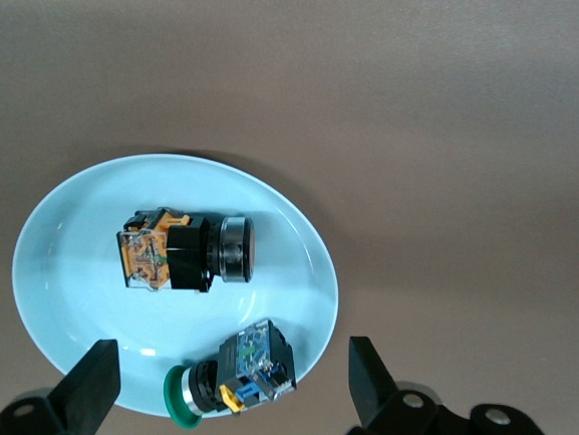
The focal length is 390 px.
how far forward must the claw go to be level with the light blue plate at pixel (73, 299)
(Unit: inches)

3.1 in

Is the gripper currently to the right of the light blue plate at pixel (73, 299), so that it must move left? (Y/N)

Y

